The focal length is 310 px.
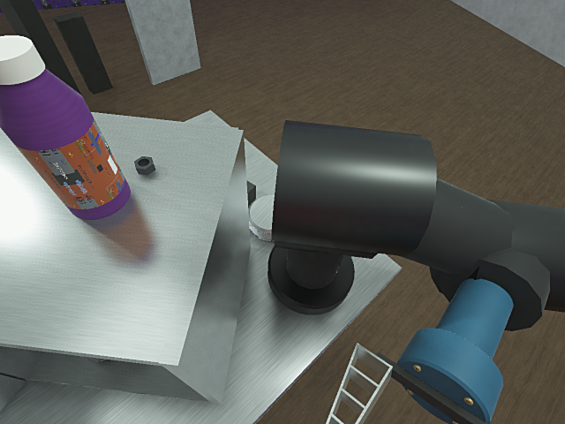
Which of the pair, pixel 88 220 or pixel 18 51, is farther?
pixel 88 220

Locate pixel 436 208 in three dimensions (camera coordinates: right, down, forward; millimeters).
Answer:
(127, -3, 253)

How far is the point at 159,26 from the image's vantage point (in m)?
1.932

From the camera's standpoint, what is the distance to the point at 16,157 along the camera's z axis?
29.6 centimetres

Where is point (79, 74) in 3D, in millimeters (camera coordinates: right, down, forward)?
(-1444, -978, 2182)

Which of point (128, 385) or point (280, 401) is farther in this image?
point (280, 401)

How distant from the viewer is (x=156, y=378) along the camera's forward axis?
405mm

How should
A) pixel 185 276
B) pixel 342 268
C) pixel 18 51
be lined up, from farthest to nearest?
pixel 342 268 > pixel 185 276 > pixel 18 51

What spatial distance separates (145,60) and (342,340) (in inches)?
80.89

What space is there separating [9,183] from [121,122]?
0.382 feet

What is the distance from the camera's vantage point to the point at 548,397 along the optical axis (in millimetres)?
1108

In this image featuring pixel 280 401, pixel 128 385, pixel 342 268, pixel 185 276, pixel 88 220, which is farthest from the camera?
pixel 280 401

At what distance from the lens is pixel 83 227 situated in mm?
253

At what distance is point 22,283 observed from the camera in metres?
0.222

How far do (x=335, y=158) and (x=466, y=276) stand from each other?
0.588 ft

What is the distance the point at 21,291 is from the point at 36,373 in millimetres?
275

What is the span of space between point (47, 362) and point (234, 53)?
100.30 inches

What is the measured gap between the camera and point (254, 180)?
2.103 feet

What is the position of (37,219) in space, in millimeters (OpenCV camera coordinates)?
(-204, 6, 255)

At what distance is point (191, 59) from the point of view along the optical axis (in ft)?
7.272

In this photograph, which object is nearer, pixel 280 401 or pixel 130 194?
pixel 130 194

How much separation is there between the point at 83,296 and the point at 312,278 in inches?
11.37

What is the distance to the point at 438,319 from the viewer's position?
125.8 centimetres
